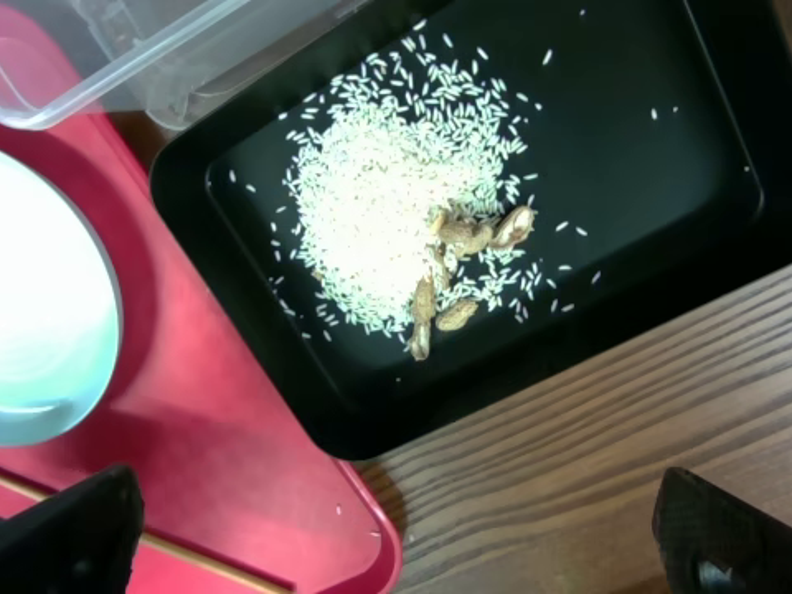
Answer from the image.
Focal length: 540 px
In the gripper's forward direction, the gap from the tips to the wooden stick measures 19 cm.
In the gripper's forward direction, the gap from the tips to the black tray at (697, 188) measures 19 cm.
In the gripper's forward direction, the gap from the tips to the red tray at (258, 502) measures 19 cm.
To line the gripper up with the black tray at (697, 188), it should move 15 cm right and 1 cm up.
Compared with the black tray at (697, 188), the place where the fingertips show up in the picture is lower.
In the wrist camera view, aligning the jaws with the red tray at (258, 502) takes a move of 9 cm left and 20 cm down.
